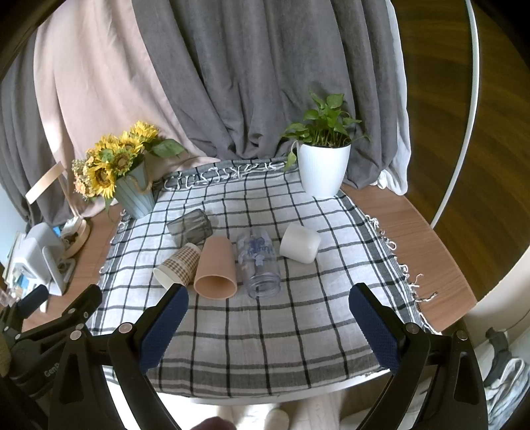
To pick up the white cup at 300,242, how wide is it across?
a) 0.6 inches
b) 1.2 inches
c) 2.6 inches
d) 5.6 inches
c)

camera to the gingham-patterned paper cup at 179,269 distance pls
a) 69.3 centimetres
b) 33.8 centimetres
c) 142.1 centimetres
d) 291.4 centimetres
b)

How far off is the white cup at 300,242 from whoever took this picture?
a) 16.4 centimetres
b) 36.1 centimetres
b)

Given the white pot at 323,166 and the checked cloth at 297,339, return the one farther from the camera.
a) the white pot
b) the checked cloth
a)

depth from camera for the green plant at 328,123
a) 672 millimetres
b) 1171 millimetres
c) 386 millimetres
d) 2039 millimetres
c)

